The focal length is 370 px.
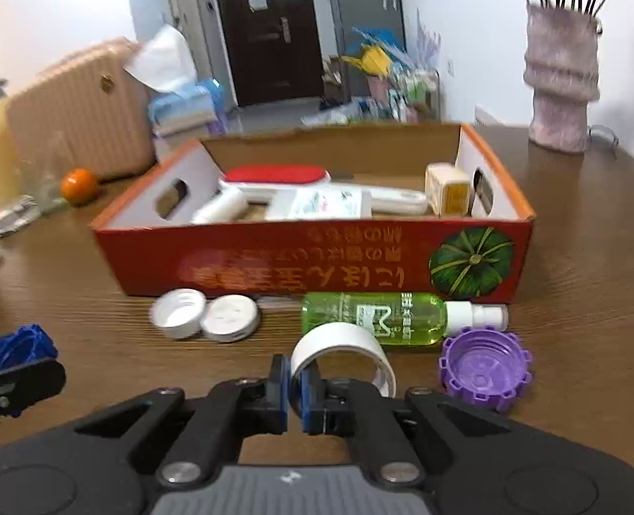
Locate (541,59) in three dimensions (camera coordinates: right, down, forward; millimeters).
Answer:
(347, -306, 432)

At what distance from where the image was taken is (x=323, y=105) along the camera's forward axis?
3.990m

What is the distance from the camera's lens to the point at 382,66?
233.9 cm

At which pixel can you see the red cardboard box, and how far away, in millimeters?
[291, 264], 248 millimeters

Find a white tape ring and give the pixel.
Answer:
[341,337]

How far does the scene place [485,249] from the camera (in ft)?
0.711

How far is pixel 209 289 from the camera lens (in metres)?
0.275

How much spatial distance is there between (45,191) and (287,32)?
4.370 meters

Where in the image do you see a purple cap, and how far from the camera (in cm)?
[483,372], 17.8 cm

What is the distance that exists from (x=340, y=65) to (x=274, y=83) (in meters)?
1.867

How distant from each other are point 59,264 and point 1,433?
237 millimetres

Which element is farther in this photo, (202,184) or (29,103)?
(29,103)

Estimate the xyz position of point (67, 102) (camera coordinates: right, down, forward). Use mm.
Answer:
(-410, -267, 479)

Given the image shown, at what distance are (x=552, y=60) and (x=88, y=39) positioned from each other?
2993mm

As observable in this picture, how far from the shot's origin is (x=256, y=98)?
447.5 centimetres

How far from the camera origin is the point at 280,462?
170 mm

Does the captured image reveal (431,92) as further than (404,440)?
Yes

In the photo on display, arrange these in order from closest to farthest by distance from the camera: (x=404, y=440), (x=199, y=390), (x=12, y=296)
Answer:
(x=404, y=440) < (x=199, y=390) < (x=12, y=296)

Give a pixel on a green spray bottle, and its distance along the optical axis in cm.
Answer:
(381,317), 21.0 cm

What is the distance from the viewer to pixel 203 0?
339.1cm

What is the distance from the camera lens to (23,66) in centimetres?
209.5
